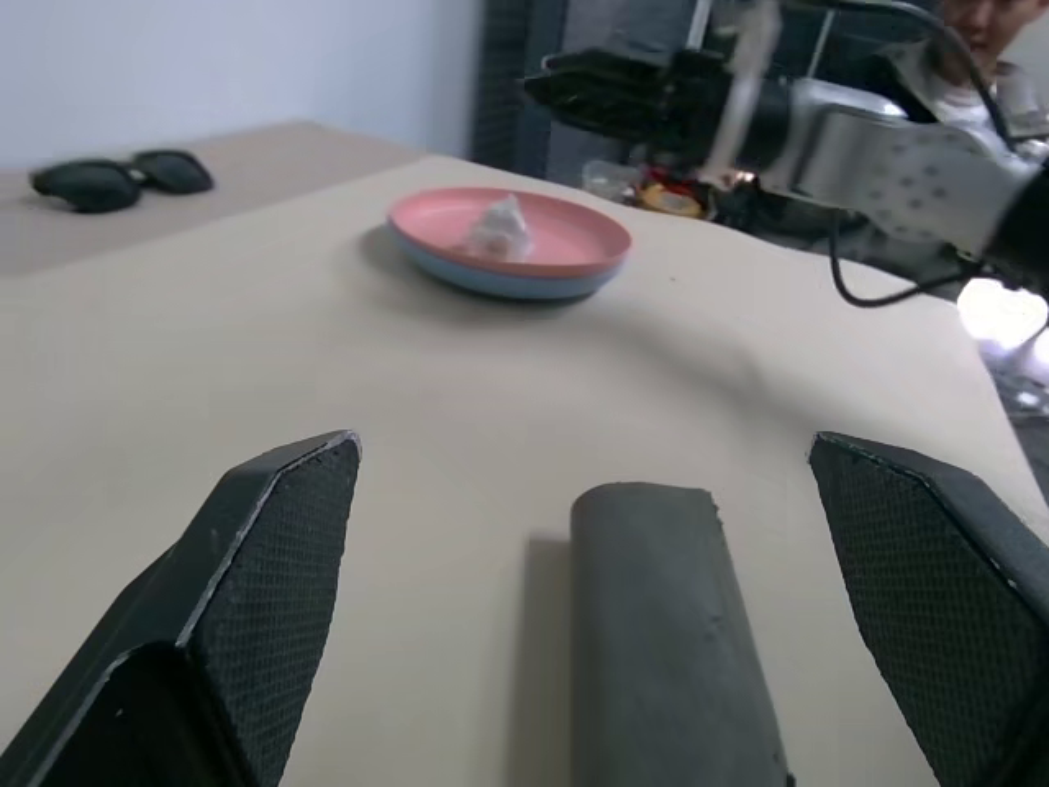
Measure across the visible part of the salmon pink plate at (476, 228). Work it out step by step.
Real span ≈ 18.9 cm
Edge pixels: (390, 218), (629, 247)
Span in the image = √((629 - 390)² + (247 - 218)²) = 241 px
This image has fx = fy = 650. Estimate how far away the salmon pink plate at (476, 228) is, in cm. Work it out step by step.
Distance from the camera = focal length × real span / span in the image = 650 × 18.9 / 241 = 51.0 cm
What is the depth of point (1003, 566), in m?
0.062
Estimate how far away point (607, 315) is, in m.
0.466
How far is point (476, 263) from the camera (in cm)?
42.9
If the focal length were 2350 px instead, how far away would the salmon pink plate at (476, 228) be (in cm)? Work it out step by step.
Distance from the camera = focal length × real span / span in the image = 2350 × 18.9 / 241 = 184.3 cm
